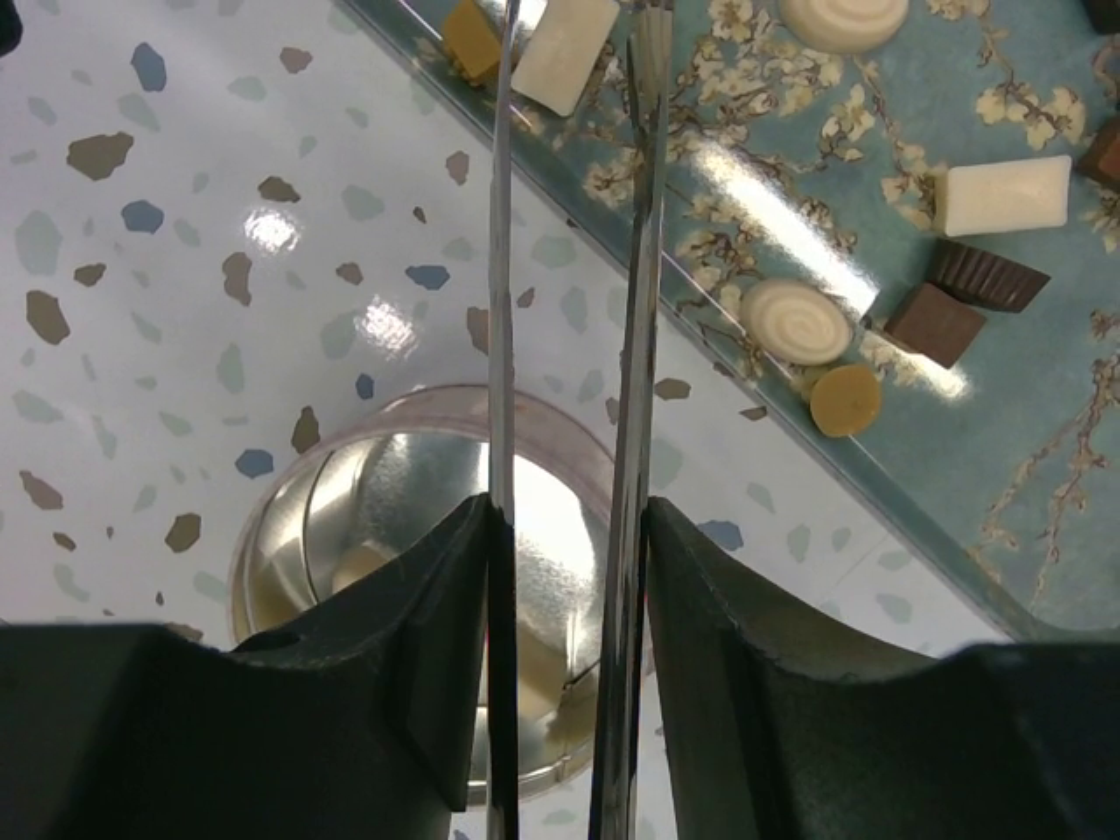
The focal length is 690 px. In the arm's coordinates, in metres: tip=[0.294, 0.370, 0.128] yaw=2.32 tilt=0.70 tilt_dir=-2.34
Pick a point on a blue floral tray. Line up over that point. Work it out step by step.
Blue floral tray: at (807, 153)
Where the gripper would land: (582, 443)
Offset right in the image ≈ 0.074 m
Offset up in the image ≈ 0.095 m
Image right, in the arm's axes = (cos(yaw), sin(yaw)) = (cos(2.32), sin(2.32)) = (-0.681, 0.732)
Image up, in the arm's axes = (-sin(yaw), cos(yaw)) = (-0.732, -0.681)
Move = offset right · image right + offset up · image up = 0.074 · (-0.681, 0.732) + 0.095 · (-0.732, -0.681) = (-0.120, -0.011) m
New position = tip + move = (0.294, 0.370) + (-0.120, -0.011) = (0.174, 0.359) m
Distance to move = √((-0.120)² + (-0.011)²) = 0.121 m
Lined up before moving (within 0.02 m)? 0.121 ≥ 0.02, so no
